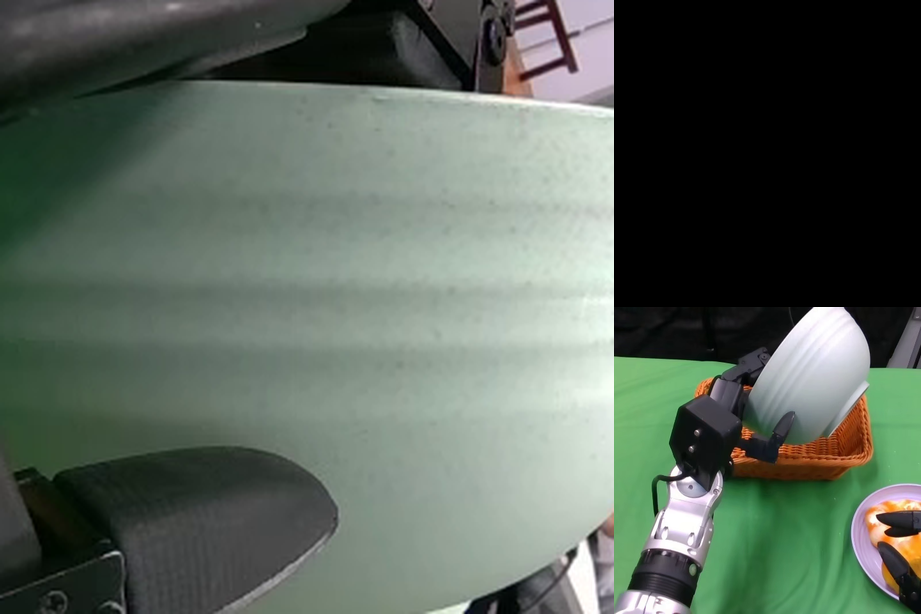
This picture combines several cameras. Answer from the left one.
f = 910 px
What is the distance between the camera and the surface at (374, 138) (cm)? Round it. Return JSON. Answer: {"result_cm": 10}
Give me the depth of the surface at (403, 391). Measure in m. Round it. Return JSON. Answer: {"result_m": 0.11}
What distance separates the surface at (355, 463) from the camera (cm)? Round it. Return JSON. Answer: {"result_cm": 12}
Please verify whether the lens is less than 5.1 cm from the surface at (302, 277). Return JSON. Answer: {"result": false}
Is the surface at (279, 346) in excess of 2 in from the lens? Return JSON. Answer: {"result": true}
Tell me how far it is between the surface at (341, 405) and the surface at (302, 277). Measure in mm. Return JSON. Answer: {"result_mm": 17}
